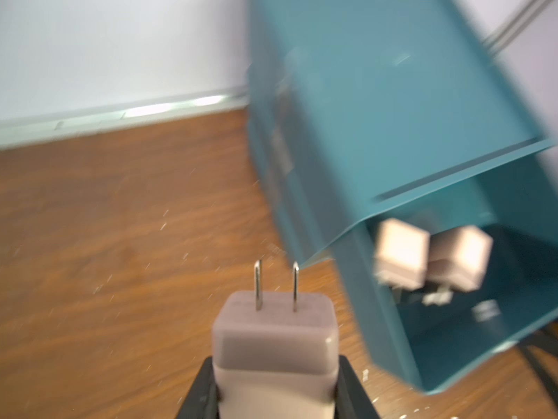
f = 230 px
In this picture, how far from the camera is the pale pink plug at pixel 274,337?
6.3 centimetres

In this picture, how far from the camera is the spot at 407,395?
31.7 centimetres

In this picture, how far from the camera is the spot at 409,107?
17.5 centimetres

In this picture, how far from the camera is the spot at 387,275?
17.5 centimetres

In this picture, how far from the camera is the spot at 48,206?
34.2 centimetres

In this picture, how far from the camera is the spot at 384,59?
18.7 centimetres

